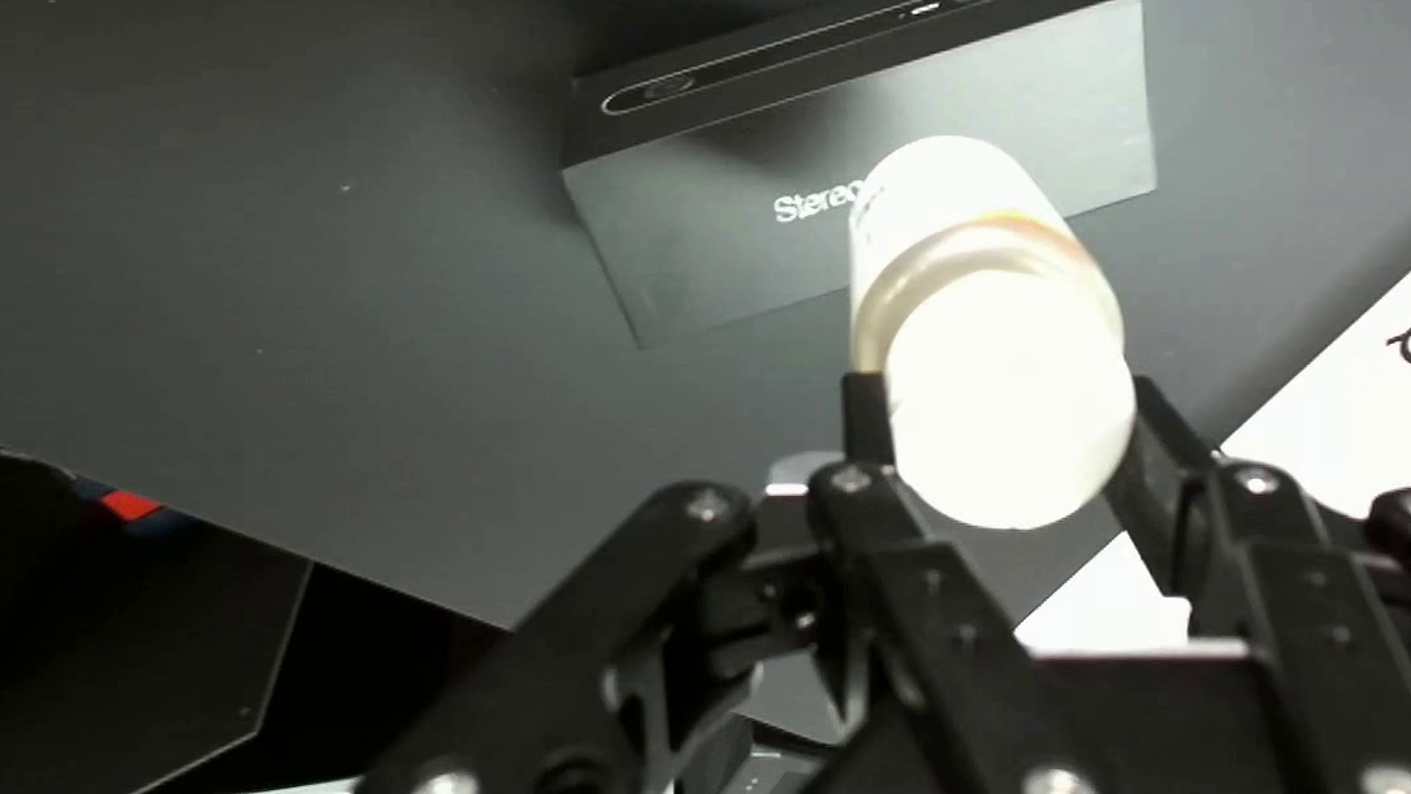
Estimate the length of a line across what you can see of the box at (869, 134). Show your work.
Real span: about 19.7 cm
Edge pixels: (584, 221), (1142, 53)
Span in pixels = sqrt((1142 - 584)^2 + (221 - 53)^2) = 583 px
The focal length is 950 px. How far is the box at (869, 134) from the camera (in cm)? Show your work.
Depth = focal length * real span / span in pixels = 950 * 19.7 / 583 = 32.1 cm
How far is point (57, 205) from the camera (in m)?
0.382
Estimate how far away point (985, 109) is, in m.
0.326
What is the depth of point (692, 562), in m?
0.106
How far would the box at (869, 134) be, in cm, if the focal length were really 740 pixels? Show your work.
Depth = focal length * real span / span in pixels = 740 * 19.7 / 583 = 25.0 cm
